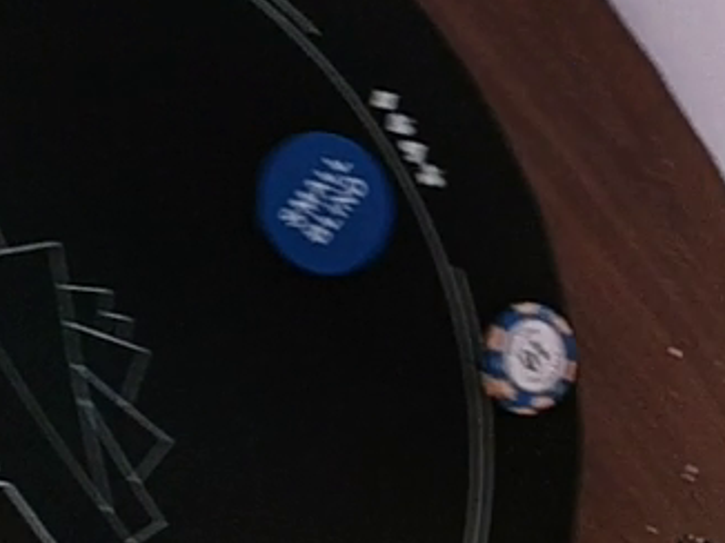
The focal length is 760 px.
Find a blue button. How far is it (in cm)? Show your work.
Location: (323, 192)
Edge pixels: (326, 134), (326, 274)
Apparent size = 274 - 134 = 140 px
Physical size ≈ 4.8 cm
Distance = focal length · physical size / apparent size = 760 · 4.8 / 140 = 26.1 cm
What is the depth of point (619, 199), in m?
0.323
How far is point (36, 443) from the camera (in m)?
0.202
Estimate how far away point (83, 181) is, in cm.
22.4
